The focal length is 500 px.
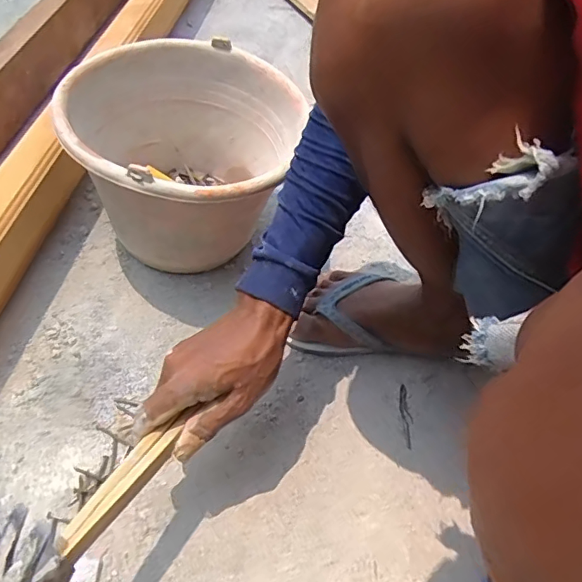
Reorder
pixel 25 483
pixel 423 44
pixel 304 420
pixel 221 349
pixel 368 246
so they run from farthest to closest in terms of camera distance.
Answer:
pixel 368 246
pixel 304 420
pixel 25 483
pixel 221 349
pixel 423 44

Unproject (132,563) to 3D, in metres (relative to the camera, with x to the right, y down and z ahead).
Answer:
(-0.142, 0.241, 0.454)

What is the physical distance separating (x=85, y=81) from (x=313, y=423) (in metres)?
0.46

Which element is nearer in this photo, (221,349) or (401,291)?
(221,349)

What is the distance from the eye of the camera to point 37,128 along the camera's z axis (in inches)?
22.85

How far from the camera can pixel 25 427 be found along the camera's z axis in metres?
0.50

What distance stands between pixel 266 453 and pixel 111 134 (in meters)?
0.43

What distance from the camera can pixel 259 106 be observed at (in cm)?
61.7

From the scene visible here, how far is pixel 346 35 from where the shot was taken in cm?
25.1

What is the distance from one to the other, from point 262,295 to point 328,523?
238mm

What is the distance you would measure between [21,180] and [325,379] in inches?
16.30

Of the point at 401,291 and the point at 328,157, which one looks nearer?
the point at 328,157

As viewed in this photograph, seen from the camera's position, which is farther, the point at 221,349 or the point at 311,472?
the point at 311,472

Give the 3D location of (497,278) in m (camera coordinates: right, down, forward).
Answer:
(0.139, -0.009, 0.354)

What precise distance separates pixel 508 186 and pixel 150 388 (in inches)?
16.40

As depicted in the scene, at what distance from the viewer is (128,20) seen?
0.76 metres

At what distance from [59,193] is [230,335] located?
356 mm

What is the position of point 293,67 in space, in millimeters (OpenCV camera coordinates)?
(5, -438, 951)

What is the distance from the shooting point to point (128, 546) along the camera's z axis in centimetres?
46.0

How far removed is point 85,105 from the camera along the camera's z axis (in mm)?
563

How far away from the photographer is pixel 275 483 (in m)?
0.52

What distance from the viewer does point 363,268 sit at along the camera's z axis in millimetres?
693

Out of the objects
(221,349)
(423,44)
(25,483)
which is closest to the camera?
(423,44)
